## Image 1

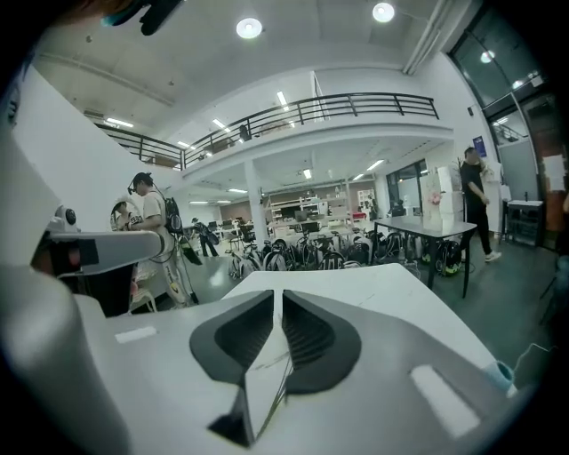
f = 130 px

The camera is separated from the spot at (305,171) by 4.24 m.
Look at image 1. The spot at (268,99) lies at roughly 4.10 m from the camera.
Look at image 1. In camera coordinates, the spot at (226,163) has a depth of 3.07 m.
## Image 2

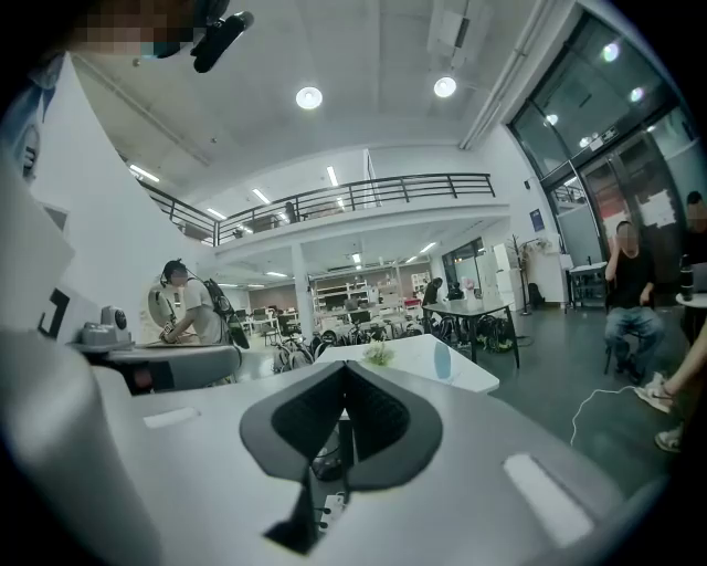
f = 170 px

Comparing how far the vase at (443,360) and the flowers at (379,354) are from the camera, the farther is the flowers.
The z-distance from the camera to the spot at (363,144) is 3.63 m.
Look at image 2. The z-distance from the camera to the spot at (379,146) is 3.74 m.
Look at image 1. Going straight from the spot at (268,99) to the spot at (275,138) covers 3.38 m.
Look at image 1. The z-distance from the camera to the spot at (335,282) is 0.46 m.
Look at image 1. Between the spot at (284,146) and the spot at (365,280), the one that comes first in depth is the spot at (365,280).
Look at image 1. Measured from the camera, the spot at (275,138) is 2.59 m away.
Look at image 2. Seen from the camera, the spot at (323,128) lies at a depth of 3.35 m.
